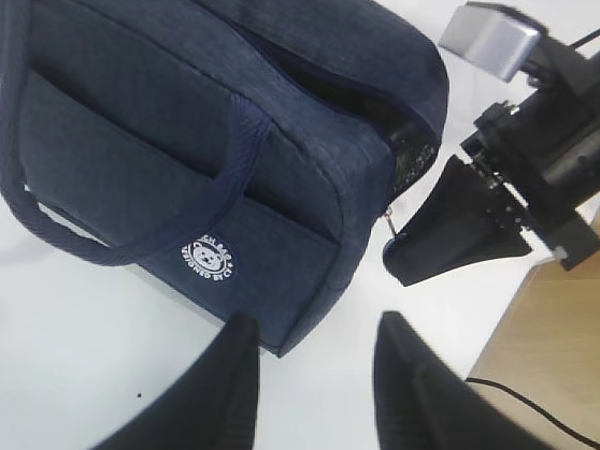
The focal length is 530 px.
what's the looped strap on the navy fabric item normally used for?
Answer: it's normally used for carrying the item by hand or over the arm.
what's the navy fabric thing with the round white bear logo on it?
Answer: it's a navy fabric bag.
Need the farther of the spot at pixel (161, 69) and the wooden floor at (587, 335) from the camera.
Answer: wooden floor at (587, 335)
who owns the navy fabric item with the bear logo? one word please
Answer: unknown
